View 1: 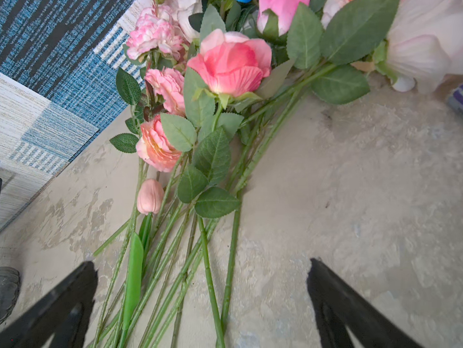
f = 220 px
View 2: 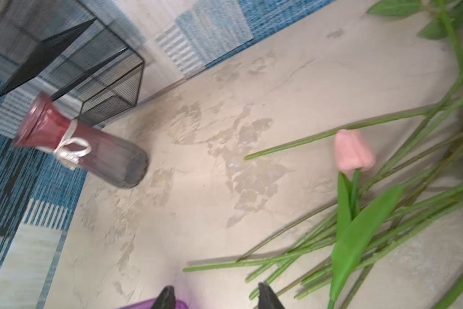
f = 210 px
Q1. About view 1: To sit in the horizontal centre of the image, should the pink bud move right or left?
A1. right

